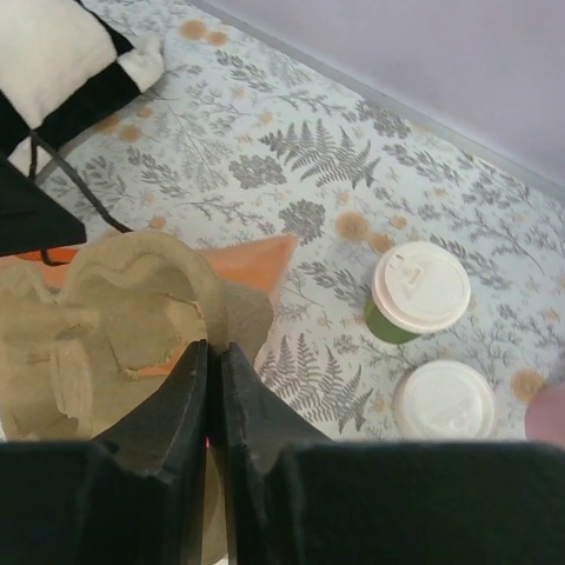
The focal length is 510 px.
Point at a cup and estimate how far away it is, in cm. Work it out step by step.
Location: (419, 303)
Endpoints: (398, 246), (428, 334)
Size in the image = √((428 − 398)² + (334 − 246)²) = 93 px
Physical size ≈ 8.6 cm
Depth = focal length × physical size ÷ size in the image = 510 × 8.6 ÷ 93 = 47.2 cm
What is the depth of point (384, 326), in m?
0.514
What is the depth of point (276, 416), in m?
0.089
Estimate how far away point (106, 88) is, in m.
0.640
